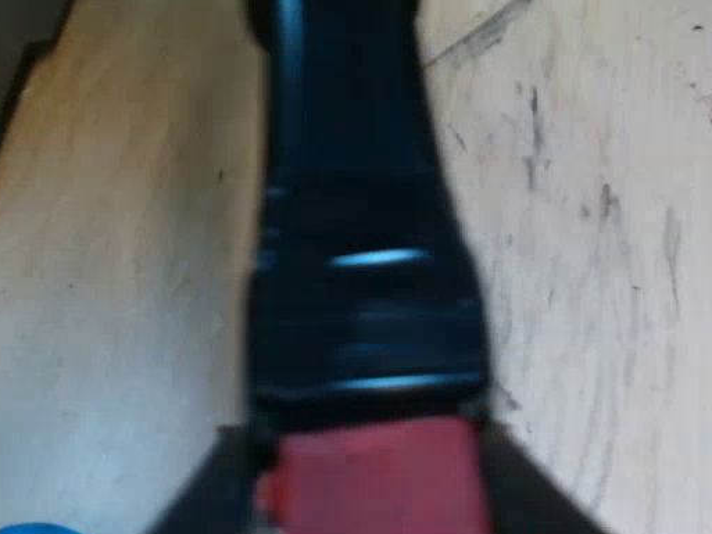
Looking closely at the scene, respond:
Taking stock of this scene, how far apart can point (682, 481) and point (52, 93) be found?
244mm

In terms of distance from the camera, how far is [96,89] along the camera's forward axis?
30.1cm

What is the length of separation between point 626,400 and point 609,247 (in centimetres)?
5.3

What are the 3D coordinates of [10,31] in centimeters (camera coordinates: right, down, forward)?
(-11.1, -7.5, 27.2)

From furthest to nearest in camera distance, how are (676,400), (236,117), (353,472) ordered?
(236,117), (676,400), (353,472)

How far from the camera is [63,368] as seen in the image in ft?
0.84

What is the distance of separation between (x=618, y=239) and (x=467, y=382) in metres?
0.21

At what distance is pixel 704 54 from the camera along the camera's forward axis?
1.056ft

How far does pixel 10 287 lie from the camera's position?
267 millimetres

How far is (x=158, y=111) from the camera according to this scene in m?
0.30

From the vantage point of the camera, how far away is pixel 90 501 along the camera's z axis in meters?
0.24

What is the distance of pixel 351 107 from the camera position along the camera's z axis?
11.9 cm

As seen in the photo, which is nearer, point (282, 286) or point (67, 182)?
point (282, 286)

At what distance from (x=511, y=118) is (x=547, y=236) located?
48mm

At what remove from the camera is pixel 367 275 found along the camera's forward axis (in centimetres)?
9.9

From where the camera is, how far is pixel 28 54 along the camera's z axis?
294mm

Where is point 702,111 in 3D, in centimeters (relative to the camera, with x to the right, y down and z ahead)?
(12.4, -5.6, 31.1)

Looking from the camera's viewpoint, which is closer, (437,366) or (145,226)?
(437,366)

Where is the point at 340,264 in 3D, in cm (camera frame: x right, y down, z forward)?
(-0.2, 0.0, 10.0)

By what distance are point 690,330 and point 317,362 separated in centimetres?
21.3

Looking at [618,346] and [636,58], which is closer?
[618,346]

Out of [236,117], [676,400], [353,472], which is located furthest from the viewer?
[236,117]

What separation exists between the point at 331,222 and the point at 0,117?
229 millimetres
